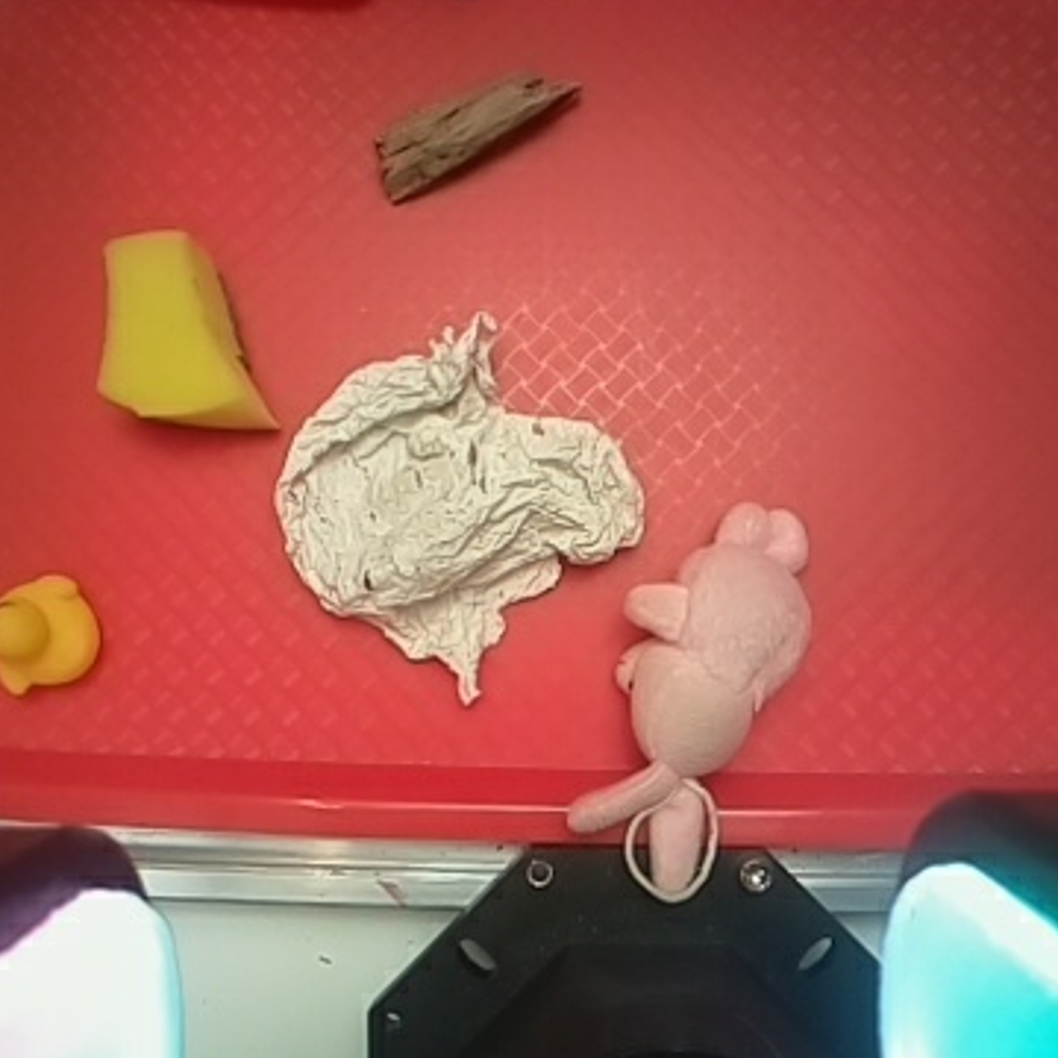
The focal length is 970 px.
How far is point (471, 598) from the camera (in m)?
0.288
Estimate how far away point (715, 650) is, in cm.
25.8
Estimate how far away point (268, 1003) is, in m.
0.292
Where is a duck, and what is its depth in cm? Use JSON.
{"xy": [36, 627], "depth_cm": 28.1}
